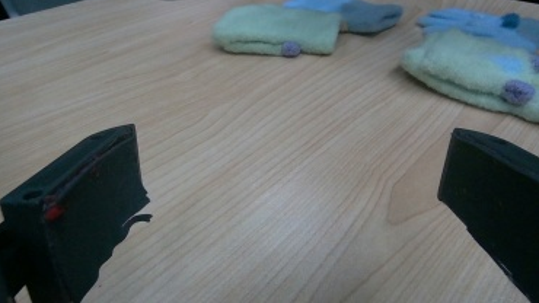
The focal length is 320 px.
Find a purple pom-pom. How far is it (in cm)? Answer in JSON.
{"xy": [519, 91], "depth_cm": 19.3}
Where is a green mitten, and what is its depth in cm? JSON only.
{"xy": [260, 29], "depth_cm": 27.5}
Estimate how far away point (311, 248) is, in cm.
13.8
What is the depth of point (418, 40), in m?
0.293
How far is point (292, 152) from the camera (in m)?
0.184
